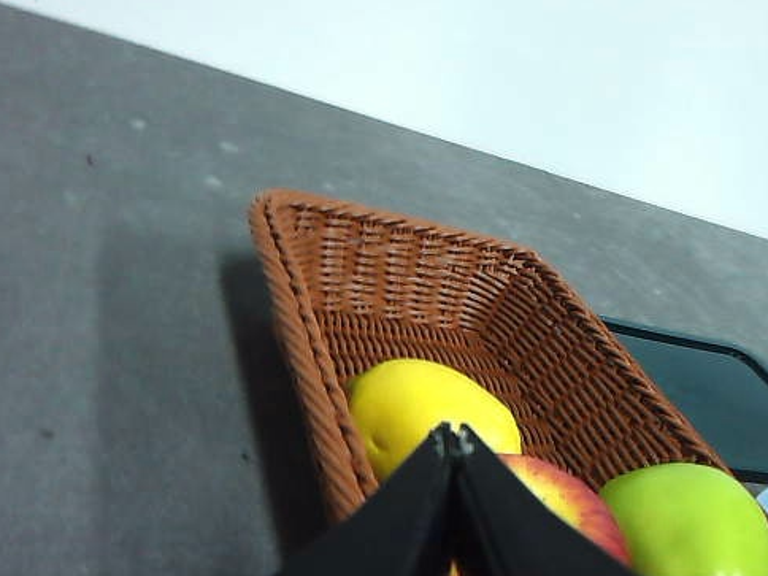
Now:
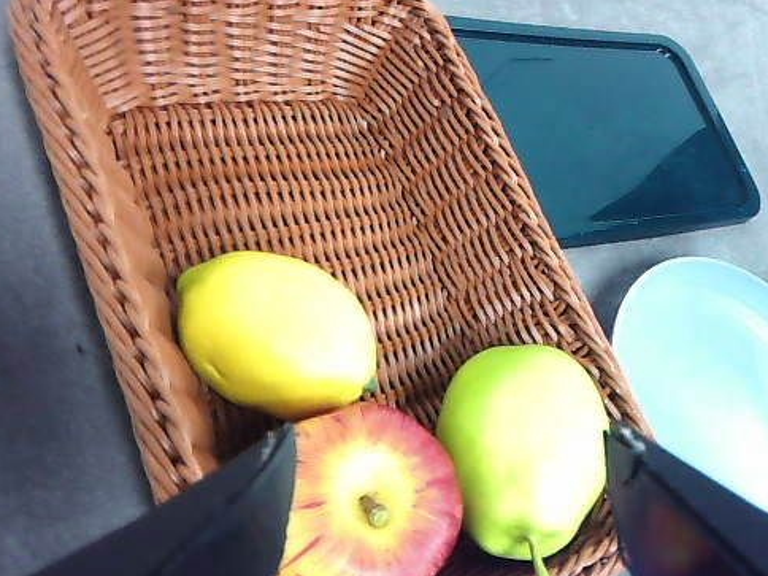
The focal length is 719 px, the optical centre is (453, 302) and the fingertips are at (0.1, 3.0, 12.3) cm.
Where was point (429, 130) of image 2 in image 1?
[545, 344]
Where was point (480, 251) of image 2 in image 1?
[602, 428]
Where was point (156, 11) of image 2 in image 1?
[340, 236]
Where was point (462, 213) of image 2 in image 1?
[581, 400]
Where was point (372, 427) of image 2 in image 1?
[533, 466]
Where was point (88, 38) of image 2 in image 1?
[290, 243]
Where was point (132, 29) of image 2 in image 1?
[320, 246]
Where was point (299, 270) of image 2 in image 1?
[457, 378]
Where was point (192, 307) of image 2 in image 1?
[364, 390]
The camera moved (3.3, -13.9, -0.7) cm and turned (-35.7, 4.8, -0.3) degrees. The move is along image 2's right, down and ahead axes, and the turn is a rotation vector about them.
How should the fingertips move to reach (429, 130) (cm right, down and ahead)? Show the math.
In image 1: (545, 344)
Lens distortion: small
Corrected for the turn = (545, 344) rotated by (35.7, -4.8, 0.3) degrees = (494, -152)
Shift in y = -152 - 130 = -282 px
Pixels from centre = -152 - 302 = -454 px
Depth = (focal length * move down - pixels from centre * move ahead) / shift = (719 * (-13.9) - (-454) * (-0.7)) / (-282) = (-9994.1 - 317.8) / (-282) = -10311.9 / (-282) = 36.6 cm
Right of the camera = (x - centre x) * depth / focal length = (429 - 453) * 36.6 / 719 = -1.2 cm
Down from the camera = (y - centre y) * depth / focal length = (130 - 302) * 36.6 / 719 = -8.8 cm
Offset = (right, down, depth) - fingertips = (-1.2, -8.8, 36.6) - (0.1, 3.0, 12.3) = (-1.3, -11.8, 24.3) cm
Between the fingers? no
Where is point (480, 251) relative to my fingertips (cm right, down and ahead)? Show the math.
In image 1: (602, 428)
Lens distortion: small
Corrected for the turn = (602, 428) rotated by (35.7, -4.8, 0.3) degrees = (549, -43)
Shift in y = -43 - 251 = -294 px
Pixels from centre = -43 - 302 = -345 px
Depth = (focal length * move down - pixels from centre * move ahead) / shift = (719 * (-13.9) - (-345) * (-0.7)) / (-294) = (-9994.1 - 241.5) / (-294) = -10235.6 / (-294) = 34.8 cm
Right of the camera = (x - centre x) * depth / focal length = (480 - 453) * 34.8 / 719 = 1.3 cm
Down from the camera = (y - centre y) * depth / focal length = (251 - 302) * 34.8 / 719 = -2.5 cm
Offset = (right, down, depth) - fingertips = (1.3, -2.5, 34.8) - (0.1, 3.0, 12.3) = (1.2, -5.5, 22.5) cm
Between the fingers? no
